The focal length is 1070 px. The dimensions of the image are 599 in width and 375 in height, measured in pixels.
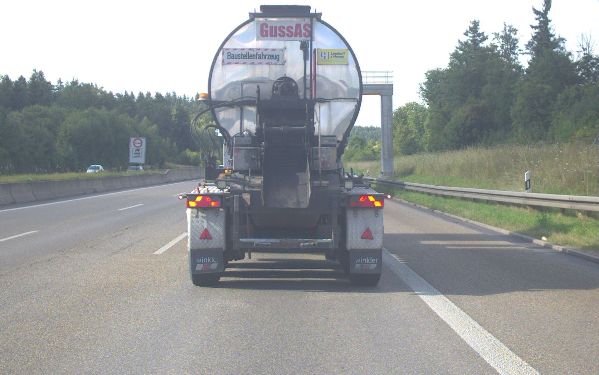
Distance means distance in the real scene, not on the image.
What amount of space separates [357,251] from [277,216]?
41.7 inches

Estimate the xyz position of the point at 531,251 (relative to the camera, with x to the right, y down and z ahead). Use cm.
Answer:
(430, 123, 1964)

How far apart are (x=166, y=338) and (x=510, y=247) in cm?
1199

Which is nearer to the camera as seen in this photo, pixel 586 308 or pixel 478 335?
pixel 478 335

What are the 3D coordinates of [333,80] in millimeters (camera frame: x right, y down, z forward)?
(466, -1311, 13678)

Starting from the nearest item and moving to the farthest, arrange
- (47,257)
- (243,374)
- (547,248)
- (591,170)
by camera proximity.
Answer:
(243,374) < (47,257) < (547,248) < (591,170)

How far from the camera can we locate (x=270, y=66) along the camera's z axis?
13635 mm

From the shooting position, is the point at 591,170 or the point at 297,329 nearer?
the point at 297,329

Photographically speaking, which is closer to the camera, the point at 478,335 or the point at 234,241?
the point at 478,335

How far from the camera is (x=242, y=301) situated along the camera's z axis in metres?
12.2

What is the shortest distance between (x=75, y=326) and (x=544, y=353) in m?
4.41

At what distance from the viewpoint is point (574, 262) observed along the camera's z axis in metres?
17.5

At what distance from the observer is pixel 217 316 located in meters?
11.0

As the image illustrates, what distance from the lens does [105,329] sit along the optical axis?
10105 millimetres

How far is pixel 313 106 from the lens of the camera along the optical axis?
527 inches

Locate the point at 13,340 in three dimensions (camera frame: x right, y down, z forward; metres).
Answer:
(-2.51, 1.37, 9.44)

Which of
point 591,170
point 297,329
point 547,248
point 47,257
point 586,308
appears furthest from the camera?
point 591,170

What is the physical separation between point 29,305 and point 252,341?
136 inches

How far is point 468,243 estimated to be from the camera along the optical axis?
70.8 ft

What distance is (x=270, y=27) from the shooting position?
13638 millimetres

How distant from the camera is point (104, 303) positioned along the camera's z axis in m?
11.9

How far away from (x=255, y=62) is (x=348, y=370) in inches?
250

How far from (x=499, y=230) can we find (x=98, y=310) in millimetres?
16431
